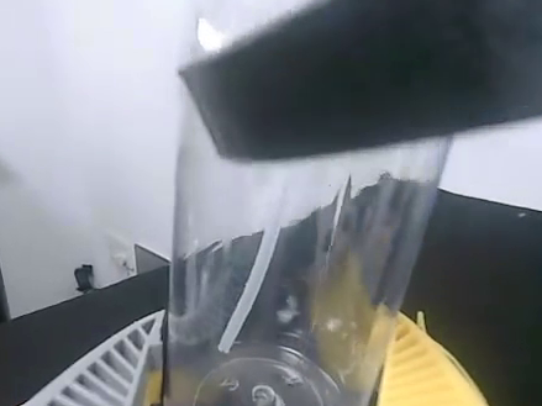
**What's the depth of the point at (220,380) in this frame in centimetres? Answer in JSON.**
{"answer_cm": 10.9}

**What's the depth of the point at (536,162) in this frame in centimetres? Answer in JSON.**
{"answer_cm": 69.4}

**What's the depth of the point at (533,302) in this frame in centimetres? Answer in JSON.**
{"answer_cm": 48.7}

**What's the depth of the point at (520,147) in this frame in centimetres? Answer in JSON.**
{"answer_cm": 70.3}

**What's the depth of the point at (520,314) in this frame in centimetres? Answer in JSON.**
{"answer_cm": 47.0}

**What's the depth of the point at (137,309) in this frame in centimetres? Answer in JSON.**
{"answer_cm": 48.2}

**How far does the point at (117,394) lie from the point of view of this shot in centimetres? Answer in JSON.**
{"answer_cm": 9.6}

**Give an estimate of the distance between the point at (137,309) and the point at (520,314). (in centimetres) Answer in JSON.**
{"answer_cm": 32.0}

